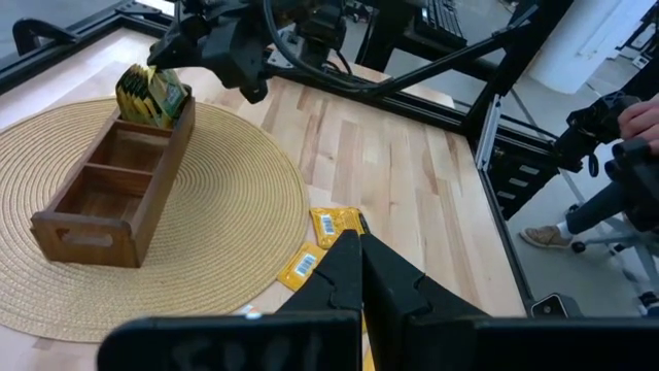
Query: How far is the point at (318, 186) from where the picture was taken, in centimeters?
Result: I'd estimate 47.9cm.
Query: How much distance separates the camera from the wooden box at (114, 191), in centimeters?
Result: About 35.4cm.
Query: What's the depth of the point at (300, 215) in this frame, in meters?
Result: Depth: 0.429m.
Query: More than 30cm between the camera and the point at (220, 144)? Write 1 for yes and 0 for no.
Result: 1
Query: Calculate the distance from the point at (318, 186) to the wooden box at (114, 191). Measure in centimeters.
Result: My estimate is 24.7cm.
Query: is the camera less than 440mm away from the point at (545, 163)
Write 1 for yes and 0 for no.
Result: 0
